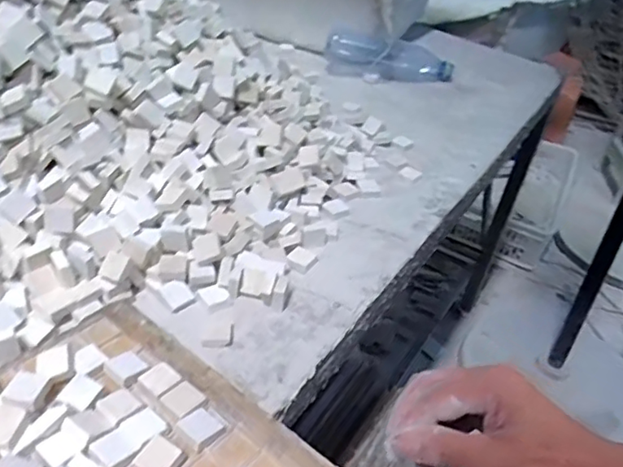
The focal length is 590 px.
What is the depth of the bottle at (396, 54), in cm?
106.8
